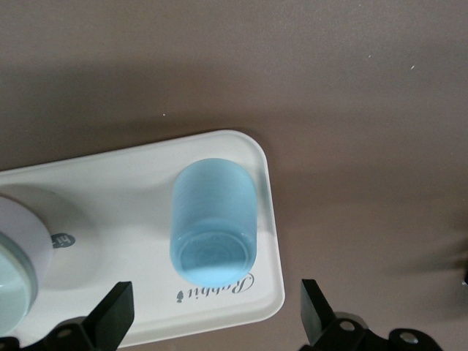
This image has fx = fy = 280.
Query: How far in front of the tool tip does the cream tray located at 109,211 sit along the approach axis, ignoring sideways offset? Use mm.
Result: Looks like 93 millimetres.
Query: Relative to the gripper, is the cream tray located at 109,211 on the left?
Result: Yes.
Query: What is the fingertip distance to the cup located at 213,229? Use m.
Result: About 0.033 metres straight-line.
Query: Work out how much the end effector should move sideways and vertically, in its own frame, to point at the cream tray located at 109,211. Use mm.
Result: It's 105 millimetres left and 24 millimetres up in the gripper's frame.
